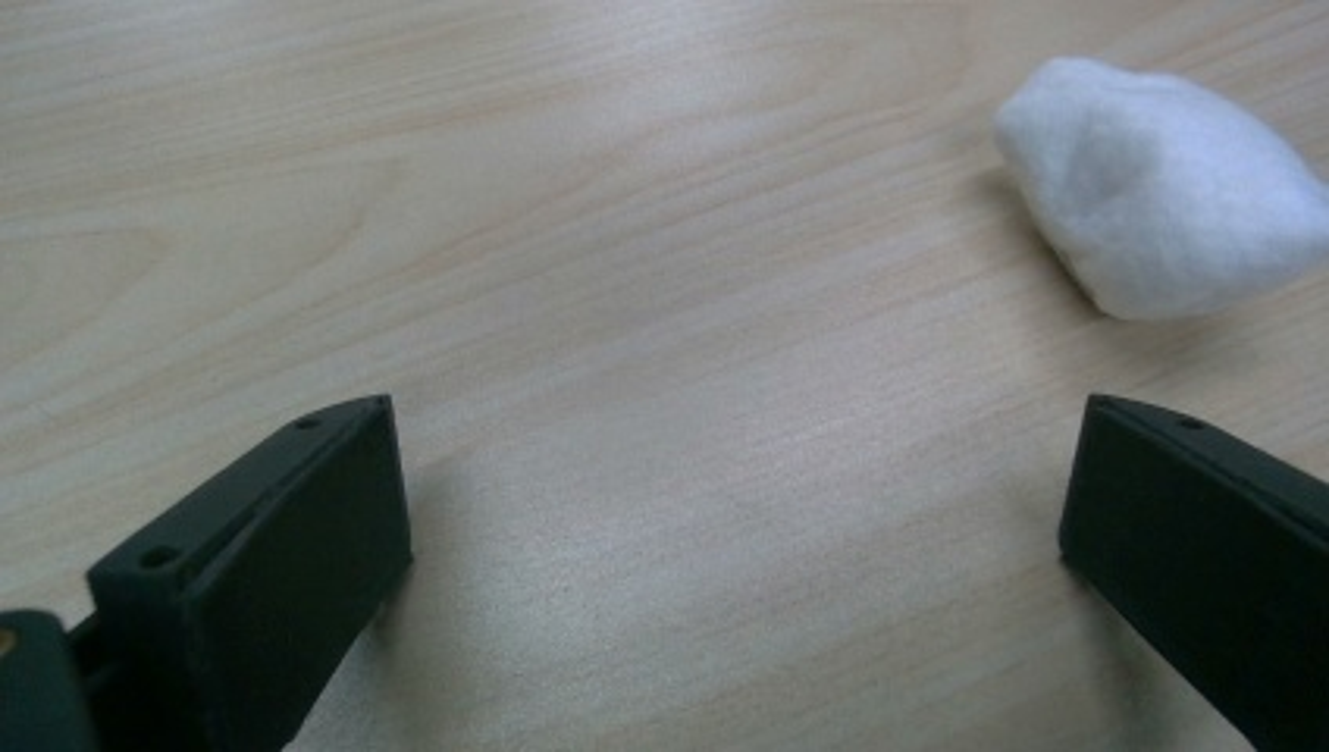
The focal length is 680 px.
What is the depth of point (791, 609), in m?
0.092
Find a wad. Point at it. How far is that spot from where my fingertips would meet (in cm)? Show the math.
Where the fingertips would meet: pixel (722, 421), depth ≈ 11.4 cm
Wad: pixel (1155, 186), depth ≈ 9.5 cm
Ahead = object depth - fingertip depth = 9.5 - 11.4 = -1.9 cm
Right of the fingertips ≈ 5.9 cm
Down from the fingertips ≈ -3.4 cm
Total distance = sqrt(ahead^2 + right^2 + down^2) = sqrt((-1.9)^2 + 5.9^2 + (-3.4)^2) = 7.1 cm
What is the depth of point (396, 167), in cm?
12.8
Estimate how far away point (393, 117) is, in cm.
13.4
